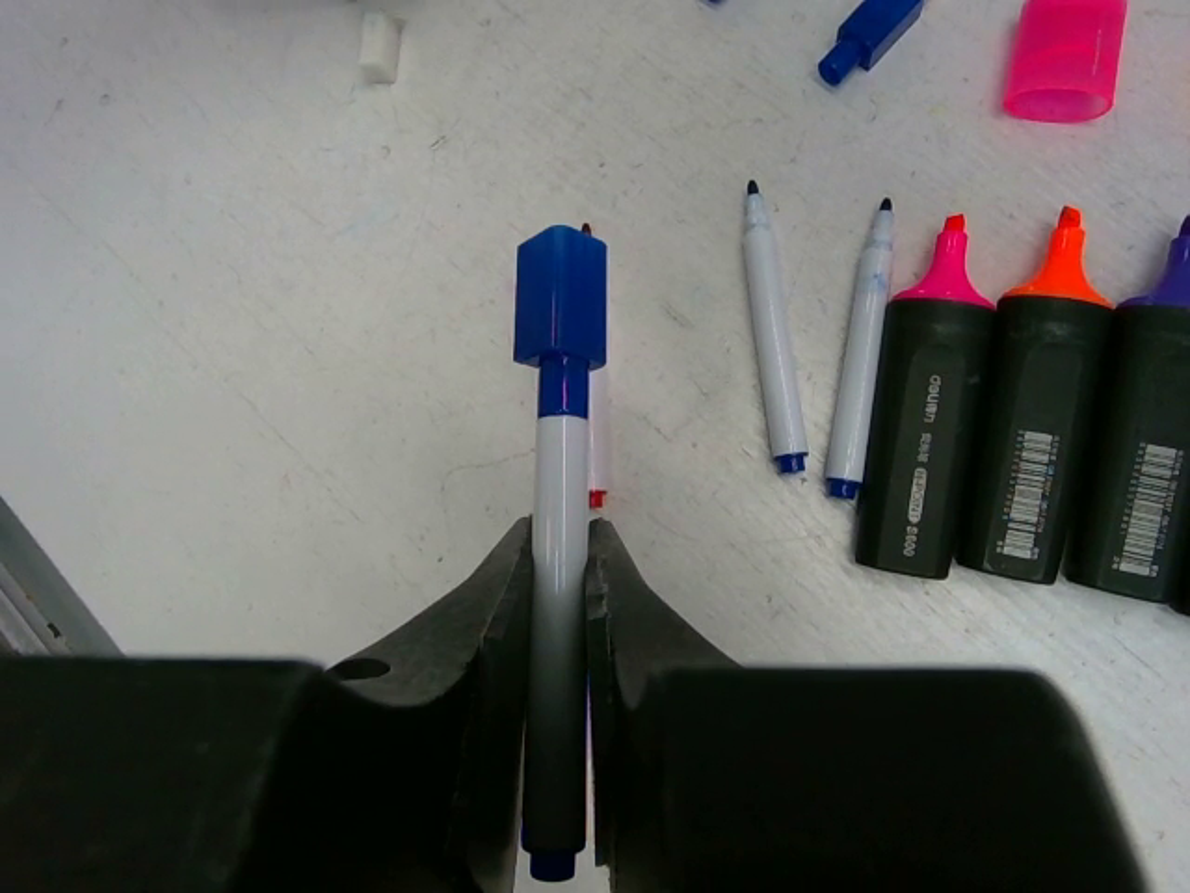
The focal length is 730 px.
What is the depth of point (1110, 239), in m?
0.199
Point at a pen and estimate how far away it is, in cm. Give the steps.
Pixel: (770, 315)
Edge pixels: (749, 181), (793, 474)
Apparent size = √((793 - 749)² + (474 - 181)²) = 296 px
True size ≈ 8.9 cm
Depth = focal length · true size / apparent size = 730 · 8.9 / 296 = 21.9 cm
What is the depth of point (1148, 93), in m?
0.202
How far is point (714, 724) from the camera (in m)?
0.033
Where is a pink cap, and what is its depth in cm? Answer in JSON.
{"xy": [1064, 69], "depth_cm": 19.3}
